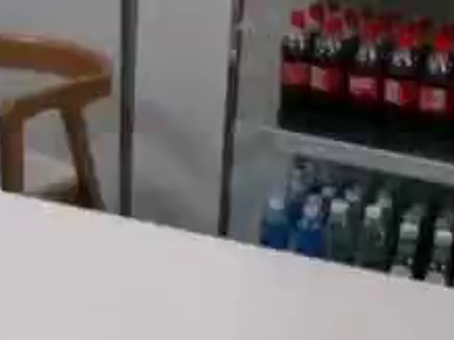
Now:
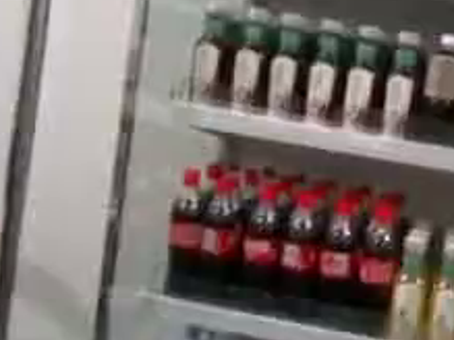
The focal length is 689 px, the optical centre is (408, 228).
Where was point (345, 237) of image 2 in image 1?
[442, 74]
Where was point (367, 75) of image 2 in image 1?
out of view
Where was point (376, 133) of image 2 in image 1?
out of view
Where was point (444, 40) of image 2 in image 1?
out of view
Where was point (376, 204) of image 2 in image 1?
out of view
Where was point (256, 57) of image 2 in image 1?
out of view
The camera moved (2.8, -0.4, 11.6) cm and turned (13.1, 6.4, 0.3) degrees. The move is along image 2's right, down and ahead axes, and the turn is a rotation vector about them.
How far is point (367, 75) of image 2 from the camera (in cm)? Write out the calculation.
In image 1: out of view, so can't triangulate
Estimated depth ≈ 121.8 cm
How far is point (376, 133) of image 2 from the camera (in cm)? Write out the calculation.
In image 1: out of view, so can't triangulate
Estimated depth ≈ 124.9 cm
